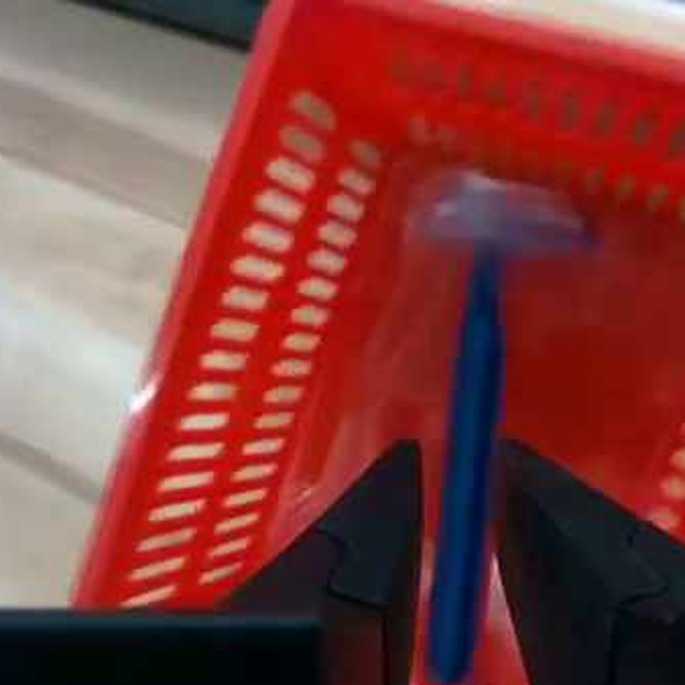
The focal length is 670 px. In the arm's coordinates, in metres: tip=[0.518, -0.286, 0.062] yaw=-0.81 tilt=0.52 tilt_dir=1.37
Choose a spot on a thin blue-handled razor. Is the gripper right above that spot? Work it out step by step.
Thin blue-handled razor: at (468, 440)
Where the gripper would land: (523, 451)
Error right in the picture: about -0.011 m
Error up in the picture: about 0.003 m
Picture right, in the arm's axes = (cos(yaw), sin(yaw)) = (cos(-0.81), sin(-0.81)) = (0.689, -0.724)
Picture up, in the arm's axes = (-sin(yaw), cos(yaw)) = (0.724, 0.689)
Move = error right * picture right + error up * picture up = -0.011 * (0.689, -0.724) + 0.003 * (0.724, 0.689) = (-0.005, 0.010) m
Target = tip + move = (0.518, -0.286) + (-0.005, 0.010) = (0.513, -0.276) m
Distance to move = sqrt((-0.005)^2 + 0.010^2) = 0.011 m
Lined up (within 0.02 m)? 0.011 < 0.02, so yes
